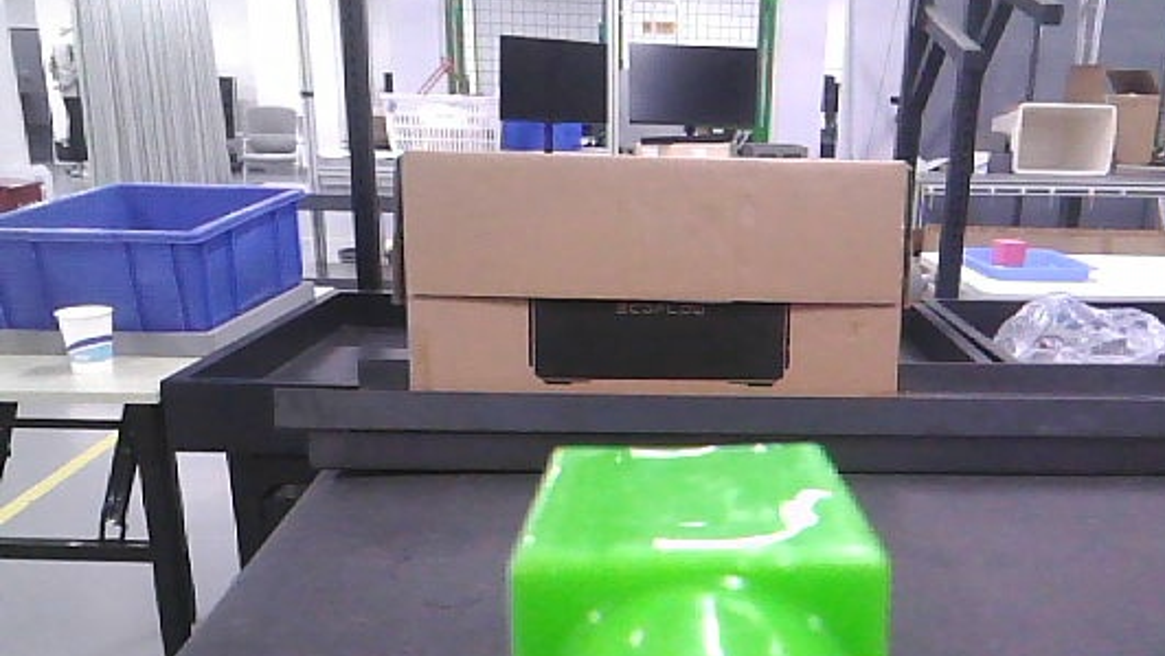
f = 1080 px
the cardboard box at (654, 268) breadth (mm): 204
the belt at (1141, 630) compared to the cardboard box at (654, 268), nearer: belt
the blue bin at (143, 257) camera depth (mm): 1391
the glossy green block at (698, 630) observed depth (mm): 83
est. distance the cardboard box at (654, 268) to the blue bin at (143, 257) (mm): 795
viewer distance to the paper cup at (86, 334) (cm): 134.2
